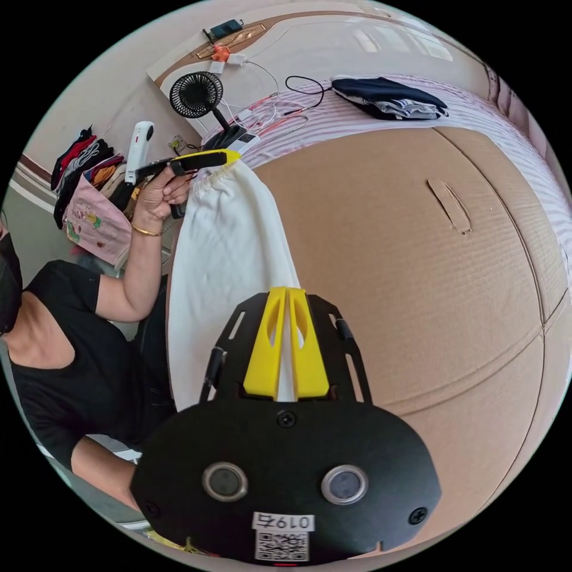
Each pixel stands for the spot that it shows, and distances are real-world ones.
the spot at column 216, row 261–the spot at column 386, row 181 distance	43.3 centimetres
estimated depth of the spot at column 199, row 274	39.0 centimetres
dist the spot at column 222, row 249 to the spot at column 199, row 274	8.8 centimetres
estimated depth of the spot at column 395, row 277	23.9 centimetres
